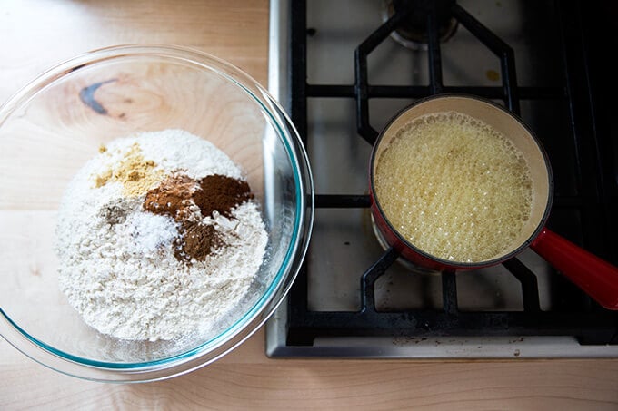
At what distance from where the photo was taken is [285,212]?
0.66m

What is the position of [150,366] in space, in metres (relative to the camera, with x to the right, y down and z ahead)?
(-0.17, 0.17, 0.57)

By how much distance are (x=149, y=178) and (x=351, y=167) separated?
25 cm

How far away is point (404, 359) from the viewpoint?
25.4 inches

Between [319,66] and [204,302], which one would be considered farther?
[319,66]

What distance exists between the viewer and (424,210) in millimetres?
576

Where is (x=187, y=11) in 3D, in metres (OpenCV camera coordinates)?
(-0.17, -0.27, 0.73)

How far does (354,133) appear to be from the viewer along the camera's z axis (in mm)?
700

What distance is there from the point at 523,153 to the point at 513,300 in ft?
0.64

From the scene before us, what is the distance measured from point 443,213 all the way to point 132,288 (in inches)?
13.9

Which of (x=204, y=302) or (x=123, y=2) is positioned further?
(x=123, y=2)

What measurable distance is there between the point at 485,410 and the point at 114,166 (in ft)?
1.74

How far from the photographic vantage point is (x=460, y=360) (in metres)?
0.65

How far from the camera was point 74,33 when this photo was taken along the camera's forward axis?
0.72 m

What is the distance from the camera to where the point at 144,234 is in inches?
23.1

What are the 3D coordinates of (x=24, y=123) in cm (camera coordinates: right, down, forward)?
(-36, -10, 68)

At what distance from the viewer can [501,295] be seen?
0.67 metres

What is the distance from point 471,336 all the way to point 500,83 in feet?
1.13

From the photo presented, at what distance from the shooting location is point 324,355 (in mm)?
635

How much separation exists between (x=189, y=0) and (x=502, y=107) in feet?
1.47
